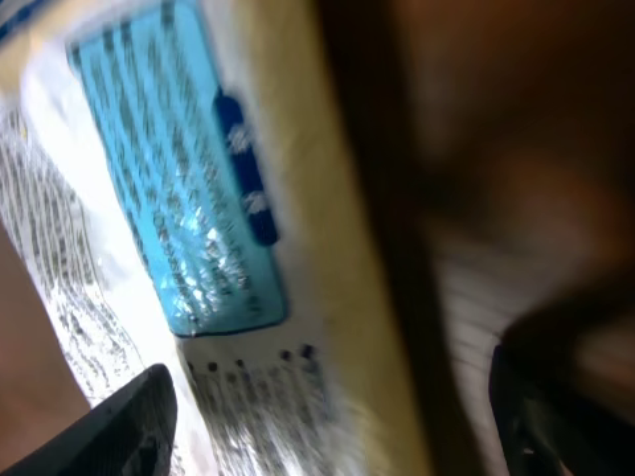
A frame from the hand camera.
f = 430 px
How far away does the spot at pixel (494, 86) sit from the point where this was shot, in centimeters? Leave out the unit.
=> 8.1
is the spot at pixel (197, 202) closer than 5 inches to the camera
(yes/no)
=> yes
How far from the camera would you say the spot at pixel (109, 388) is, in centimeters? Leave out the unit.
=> 12.4
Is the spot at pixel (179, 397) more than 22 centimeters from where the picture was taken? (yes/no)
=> no
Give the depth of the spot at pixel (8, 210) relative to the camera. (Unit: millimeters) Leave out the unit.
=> 120
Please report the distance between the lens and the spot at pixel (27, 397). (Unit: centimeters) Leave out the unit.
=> 26.1
